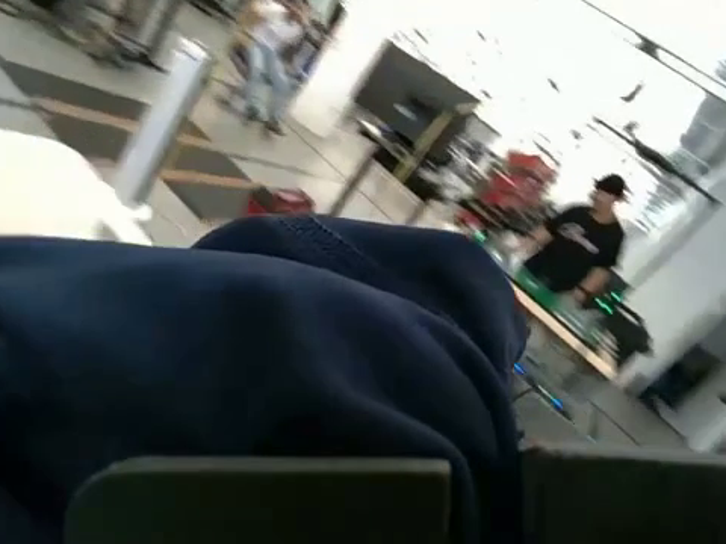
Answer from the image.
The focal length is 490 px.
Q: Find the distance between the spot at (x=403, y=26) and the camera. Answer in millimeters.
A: Its depth is about 4086 millimeters.
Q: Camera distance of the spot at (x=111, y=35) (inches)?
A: Somewhere near 164.8 inches.
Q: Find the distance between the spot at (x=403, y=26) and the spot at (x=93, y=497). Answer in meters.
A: I get 4.565 meters.
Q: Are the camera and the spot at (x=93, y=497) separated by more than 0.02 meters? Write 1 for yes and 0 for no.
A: 1
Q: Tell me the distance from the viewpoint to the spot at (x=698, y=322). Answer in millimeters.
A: Estimated at 3678 millimeters.
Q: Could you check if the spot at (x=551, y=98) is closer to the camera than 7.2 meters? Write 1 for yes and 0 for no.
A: 1
